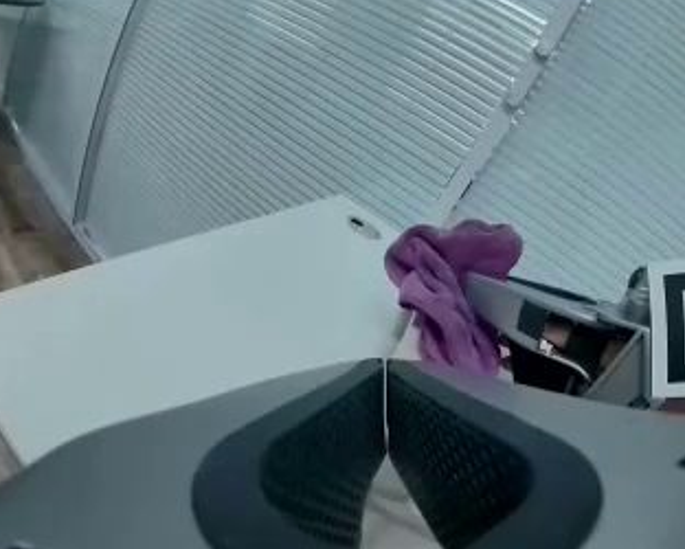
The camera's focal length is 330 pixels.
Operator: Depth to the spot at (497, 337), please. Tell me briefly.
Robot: Roughly 231 mm.
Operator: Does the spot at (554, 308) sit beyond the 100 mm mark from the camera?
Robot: yes
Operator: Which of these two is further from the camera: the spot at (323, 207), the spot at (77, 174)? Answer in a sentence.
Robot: The spot at (77, 174), it's more distant.
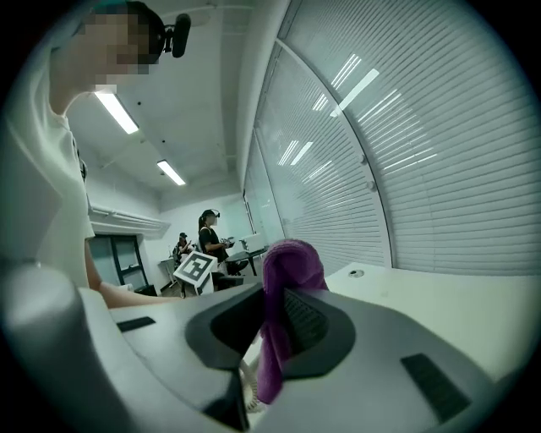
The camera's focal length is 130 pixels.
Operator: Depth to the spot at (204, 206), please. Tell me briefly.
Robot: Roughly 4165 mm.
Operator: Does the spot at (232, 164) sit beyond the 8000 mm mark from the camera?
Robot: no
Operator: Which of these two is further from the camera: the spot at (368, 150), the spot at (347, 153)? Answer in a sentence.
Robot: The spot at (347, 153), it's more distant.
